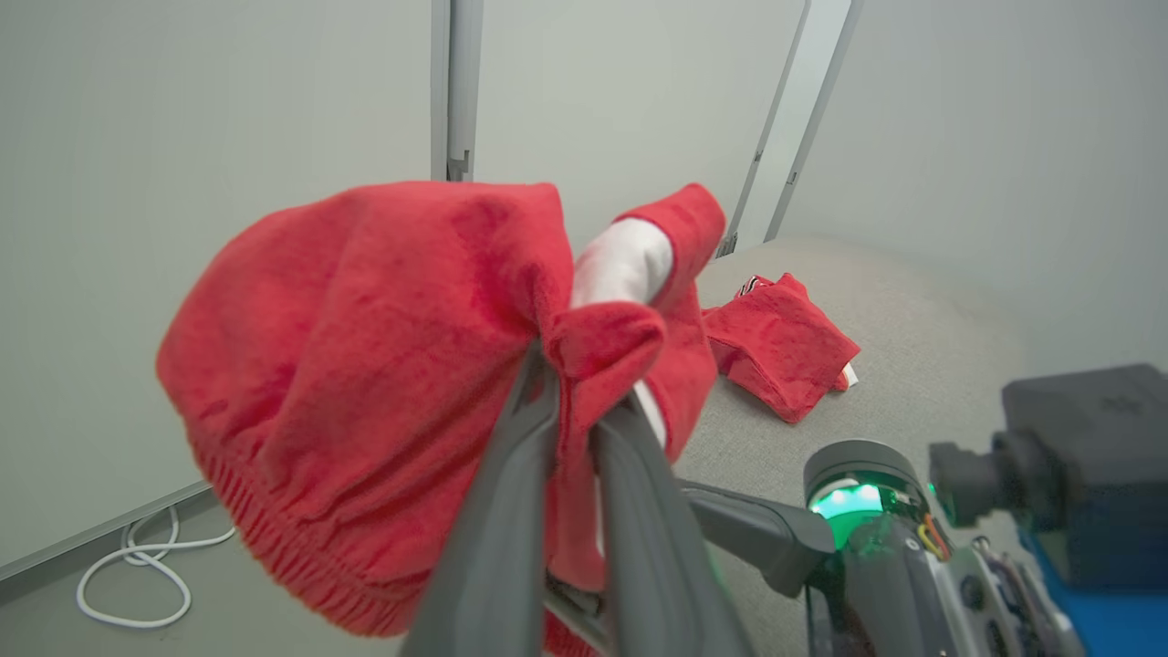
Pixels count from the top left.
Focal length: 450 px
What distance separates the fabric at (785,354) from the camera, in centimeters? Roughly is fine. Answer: 45 cm
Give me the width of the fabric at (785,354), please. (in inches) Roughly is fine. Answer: 5 in
